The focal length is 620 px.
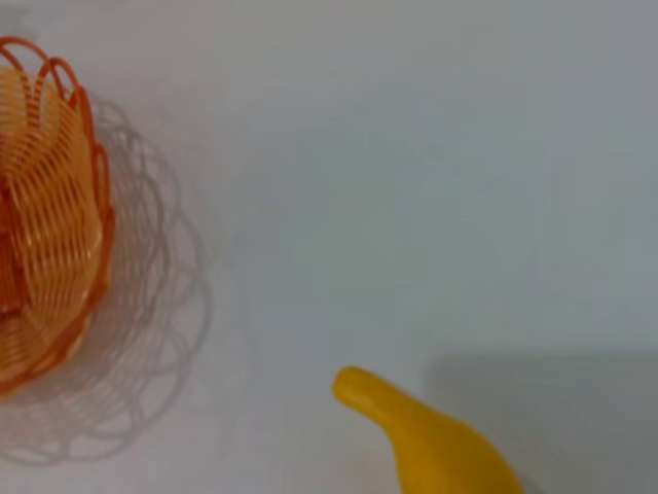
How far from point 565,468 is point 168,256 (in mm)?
181

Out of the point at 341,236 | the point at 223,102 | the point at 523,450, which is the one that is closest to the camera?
the point at 523,450

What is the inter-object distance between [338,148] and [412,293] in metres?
0.085

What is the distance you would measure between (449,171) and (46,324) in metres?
0.184

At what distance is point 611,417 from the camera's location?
223 mm

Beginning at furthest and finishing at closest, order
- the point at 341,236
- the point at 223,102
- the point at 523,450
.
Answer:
1. the point at 223,102
2. the point at 341,236
3. the point at 523,450

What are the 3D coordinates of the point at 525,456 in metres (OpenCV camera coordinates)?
(0.066, 0.073, 0.219)

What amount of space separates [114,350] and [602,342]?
0.193 m

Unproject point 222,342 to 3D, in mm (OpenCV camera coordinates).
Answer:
(-46, 38, 254)

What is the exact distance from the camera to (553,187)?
0.277m

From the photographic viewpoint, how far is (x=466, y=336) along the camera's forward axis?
245 millimetres

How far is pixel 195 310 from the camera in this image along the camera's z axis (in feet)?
0.862

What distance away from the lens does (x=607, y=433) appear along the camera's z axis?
0.722ft

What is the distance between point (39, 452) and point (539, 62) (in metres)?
0.286

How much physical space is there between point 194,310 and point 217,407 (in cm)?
4.4

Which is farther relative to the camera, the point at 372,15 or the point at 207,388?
the point at 372,15

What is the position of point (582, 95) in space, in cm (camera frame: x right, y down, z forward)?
(11.9, -7.4, 30.3)

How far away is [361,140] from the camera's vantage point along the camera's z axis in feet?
0.990

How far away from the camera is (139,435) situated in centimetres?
23.7

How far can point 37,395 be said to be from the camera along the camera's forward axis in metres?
0.250

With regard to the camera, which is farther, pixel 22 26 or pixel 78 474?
pixel 22 26

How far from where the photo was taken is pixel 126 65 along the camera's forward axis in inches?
13.57
